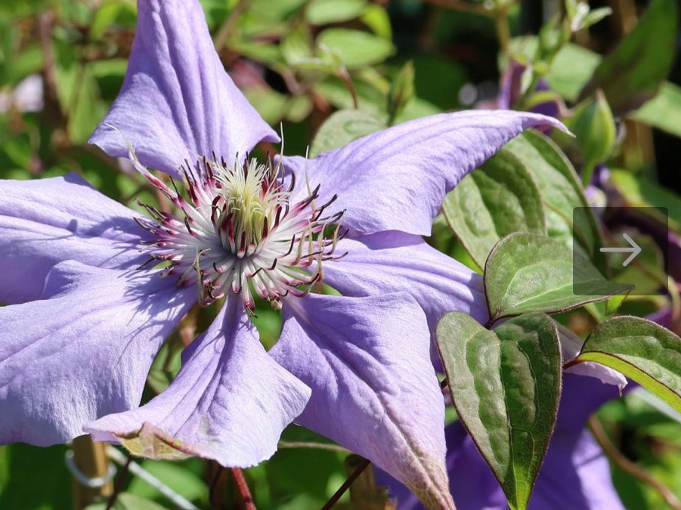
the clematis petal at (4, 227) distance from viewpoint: 31.6 centimetres.
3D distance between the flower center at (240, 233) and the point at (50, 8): 17.4 centimetres.
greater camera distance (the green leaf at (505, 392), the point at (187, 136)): The point at (187, 136).
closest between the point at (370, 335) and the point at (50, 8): The point at (370, 335).
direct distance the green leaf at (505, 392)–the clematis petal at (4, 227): 10.5 centimetres.
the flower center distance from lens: 33.2 centimetres.
